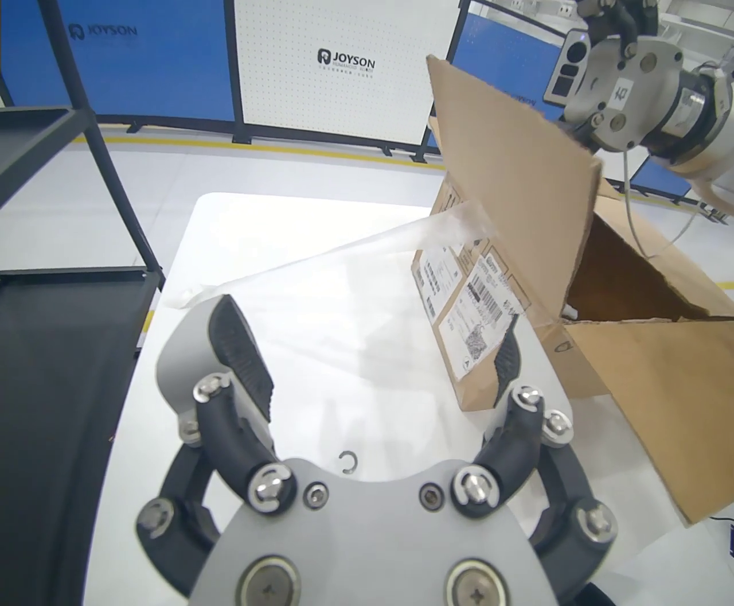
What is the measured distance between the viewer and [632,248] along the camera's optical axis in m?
0.296

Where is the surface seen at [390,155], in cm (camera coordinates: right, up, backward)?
(15.2, 134.7, -246.7)

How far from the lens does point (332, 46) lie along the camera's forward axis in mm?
1803

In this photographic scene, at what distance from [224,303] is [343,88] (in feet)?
8.245

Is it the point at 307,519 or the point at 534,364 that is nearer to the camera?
the point at 307,519

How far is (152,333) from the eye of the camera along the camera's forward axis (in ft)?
0.956

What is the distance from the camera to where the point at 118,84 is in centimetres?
164.5

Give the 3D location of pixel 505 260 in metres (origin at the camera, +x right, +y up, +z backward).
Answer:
(0.111, 0.036, -0.231)

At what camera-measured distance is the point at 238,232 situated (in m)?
0.424

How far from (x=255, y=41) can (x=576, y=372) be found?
249.3cm

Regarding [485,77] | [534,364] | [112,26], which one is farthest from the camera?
[485,77]

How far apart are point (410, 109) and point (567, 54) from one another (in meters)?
2.413

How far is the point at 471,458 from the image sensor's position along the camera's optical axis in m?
0.273

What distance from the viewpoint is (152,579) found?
0.562 feet

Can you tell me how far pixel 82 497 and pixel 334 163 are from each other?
2265mm

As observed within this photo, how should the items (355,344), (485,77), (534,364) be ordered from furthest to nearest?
(485,77) > (355,344) > (534,364)

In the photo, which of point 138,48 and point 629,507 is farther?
point 138,48

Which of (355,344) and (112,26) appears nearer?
(355,344)

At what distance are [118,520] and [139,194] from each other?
185.9 cm

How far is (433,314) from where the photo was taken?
365mm

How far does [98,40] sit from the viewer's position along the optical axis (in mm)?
1447

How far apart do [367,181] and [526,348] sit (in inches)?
86.08

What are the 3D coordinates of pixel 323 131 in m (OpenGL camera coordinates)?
(-0.408, 1.409, -2.201)
